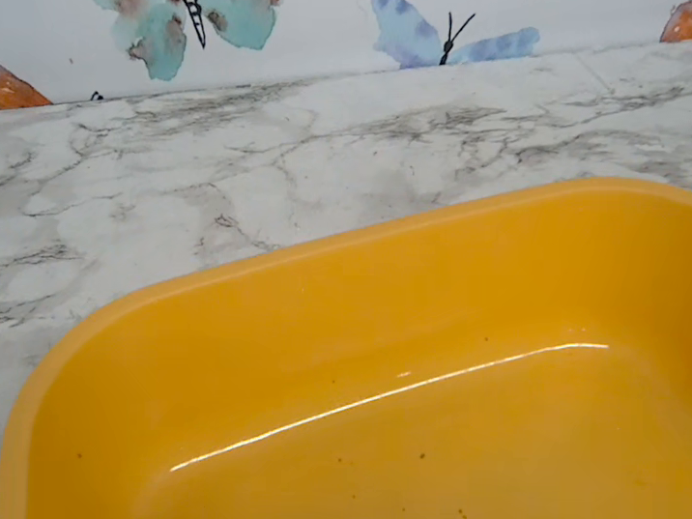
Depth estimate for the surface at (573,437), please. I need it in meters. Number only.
0.246
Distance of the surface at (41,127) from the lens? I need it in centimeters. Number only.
43.2
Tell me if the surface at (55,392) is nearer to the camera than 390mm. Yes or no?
Yes.
